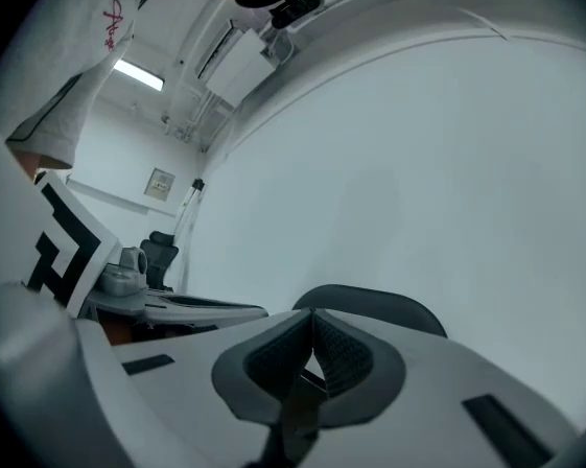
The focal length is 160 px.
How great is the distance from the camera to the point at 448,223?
0.847 ft

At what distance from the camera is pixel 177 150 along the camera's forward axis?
2.58 m

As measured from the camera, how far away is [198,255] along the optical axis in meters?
1.49

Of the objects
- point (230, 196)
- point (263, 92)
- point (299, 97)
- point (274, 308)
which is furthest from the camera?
point (263, 92)

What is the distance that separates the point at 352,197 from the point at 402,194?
0.15 meters

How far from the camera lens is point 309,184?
0.60 m

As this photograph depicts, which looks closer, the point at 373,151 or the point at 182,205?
the point at 373,151

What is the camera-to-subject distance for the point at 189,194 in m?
1.92

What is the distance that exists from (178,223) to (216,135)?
1.70 m

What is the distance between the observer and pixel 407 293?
29.7cm

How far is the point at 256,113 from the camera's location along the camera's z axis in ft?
4.70

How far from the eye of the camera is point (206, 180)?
2.19 metres

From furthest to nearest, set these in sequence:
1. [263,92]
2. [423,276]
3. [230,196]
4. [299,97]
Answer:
[263,92] → [230,196] → [299,97] → [423,276]

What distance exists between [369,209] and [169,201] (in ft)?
10.97

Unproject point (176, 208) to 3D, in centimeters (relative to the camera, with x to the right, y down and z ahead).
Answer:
(-218.5, -45.7, 262.0)

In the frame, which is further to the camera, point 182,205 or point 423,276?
point 182,205

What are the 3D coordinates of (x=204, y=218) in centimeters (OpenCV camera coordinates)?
(-97.3, -16.0, 163.4)

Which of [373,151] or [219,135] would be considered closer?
[373,151]

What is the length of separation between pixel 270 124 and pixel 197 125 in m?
2.18

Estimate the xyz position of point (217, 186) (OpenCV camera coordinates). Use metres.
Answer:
(-0.798, -0.492, 1.567)

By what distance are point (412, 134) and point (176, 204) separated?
342.2 cm

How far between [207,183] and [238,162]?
1054mm

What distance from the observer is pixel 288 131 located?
0.83 meters
